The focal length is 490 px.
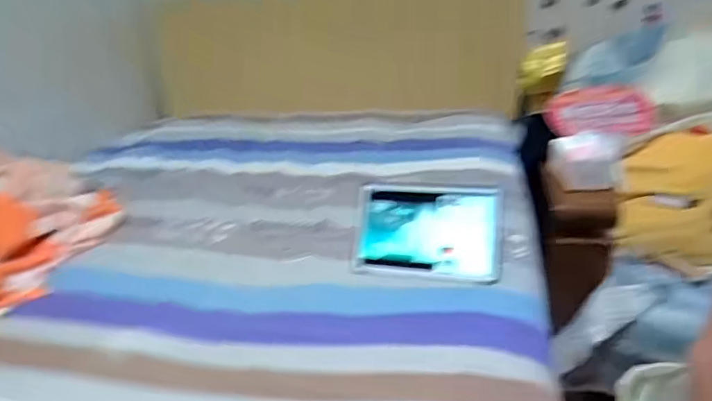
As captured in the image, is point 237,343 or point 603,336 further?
point 603,336

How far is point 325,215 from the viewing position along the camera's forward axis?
105.5 cm

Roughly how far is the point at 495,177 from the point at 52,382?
3.204ft

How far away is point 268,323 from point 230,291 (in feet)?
0.413

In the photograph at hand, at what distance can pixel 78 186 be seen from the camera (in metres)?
1.134

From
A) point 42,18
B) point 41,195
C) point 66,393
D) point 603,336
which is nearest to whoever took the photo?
point 66,393

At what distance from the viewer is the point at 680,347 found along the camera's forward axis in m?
0.972

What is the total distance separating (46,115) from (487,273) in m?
1.746

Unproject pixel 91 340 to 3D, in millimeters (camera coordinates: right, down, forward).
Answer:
(-391, 207, 731)

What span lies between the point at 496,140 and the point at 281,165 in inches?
23.17

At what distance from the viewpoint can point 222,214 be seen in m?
1.118

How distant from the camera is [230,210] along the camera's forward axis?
3.672ft

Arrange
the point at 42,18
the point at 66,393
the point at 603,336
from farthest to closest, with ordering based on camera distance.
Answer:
the point at 42,18 → the point at 603,336 → the point at 66,393

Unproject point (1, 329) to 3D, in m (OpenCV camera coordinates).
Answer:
(-0.554, 0.201, 0.771)

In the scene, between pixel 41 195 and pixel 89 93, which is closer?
pixel 41 195

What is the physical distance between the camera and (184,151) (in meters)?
1.475

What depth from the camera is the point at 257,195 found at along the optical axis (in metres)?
1.170

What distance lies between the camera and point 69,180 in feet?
3.675

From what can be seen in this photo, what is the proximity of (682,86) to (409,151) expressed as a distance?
706mm

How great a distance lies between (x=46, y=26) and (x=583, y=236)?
171.8 cm

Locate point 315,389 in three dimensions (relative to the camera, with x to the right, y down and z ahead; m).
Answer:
(-0.053, 0.247, 0.645)

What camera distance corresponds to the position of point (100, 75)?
1.600 metres
